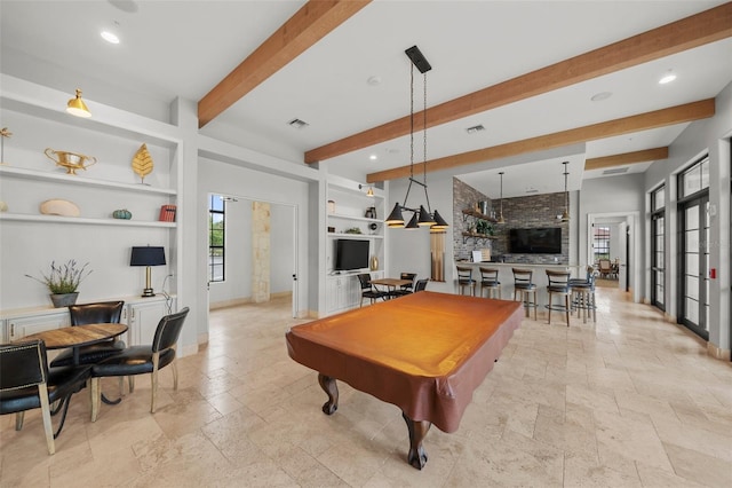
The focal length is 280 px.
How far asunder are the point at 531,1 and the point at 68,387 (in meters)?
4.75

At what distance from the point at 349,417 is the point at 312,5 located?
3.41 m

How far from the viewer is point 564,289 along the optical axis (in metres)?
5.47

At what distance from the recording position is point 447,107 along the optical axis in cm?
385

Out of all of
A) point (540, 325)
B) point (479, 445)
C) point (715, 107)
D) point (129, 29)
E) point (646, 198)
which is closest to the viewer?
point (479, 445)

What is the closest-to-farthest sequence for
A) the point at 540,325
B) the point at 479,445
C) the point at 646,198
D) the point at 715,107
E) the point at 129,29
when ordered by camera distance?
1. the point at 479,445
2. the point at 129,29
3. the point at 715,107
4. the point at 540,325
5. the point at 646,198

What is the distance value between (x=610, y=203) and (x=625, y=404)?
723cm

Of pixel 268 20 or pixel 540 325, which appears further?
pixel 540 325

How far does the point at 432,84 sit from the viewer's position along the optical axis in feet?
11.2

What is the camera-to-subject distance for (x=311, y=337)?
7.07 feet

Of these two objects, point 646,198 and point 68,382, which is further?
point 646,198

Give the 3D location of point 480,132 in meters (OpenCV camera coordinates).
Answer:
(1.95, -1.89, 4.81)

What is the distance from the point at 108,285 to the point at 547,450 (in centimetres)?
478

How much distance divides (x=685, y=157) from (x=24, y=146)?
9134mm

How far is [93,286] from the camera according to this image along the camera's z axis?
3354mm

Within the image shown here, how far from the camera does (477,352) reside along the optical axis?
71.0 inches

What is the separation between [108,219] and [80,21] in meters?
1.92

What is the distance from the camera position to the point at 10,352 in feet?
6.17

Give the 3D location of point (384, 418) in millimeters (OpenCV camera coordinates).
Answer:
(165, 1523, 2480)

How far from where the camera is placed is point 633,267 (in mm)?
7660

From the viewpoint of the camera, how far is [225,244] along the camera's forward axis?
741 centimetres

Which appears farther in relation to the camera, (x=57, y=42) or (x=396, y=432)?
(x=57, y=42)

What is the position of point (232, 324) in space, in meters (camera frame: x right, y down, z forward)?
(-2.58, 1.56, 5.50)
